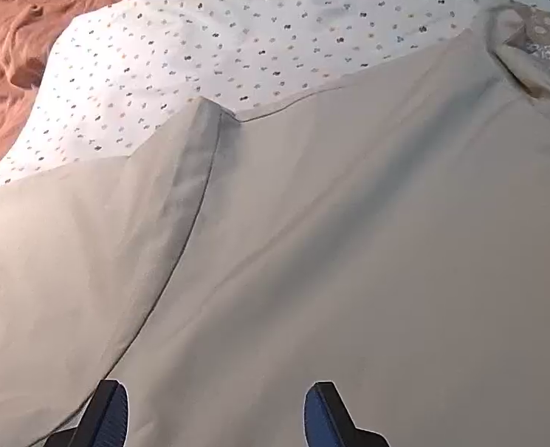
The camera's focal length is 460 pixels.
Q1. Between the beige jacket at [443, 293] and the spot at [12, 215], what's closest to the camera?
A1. The beige jacket at [443, 293].

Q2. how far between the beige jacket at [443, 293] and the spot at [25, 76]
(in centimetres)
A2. 62.0 centimetres.

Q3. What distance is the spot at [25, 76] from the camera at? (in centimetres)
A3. 57.7 centimetres.

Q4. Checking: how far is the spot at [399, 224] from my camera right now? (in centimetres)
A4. 23.1 centimetres.

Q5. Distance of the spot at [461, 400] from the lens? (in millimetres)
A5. 161 millimetres.

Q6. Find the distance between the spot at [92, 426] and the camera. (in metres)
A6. 0.087 metres.

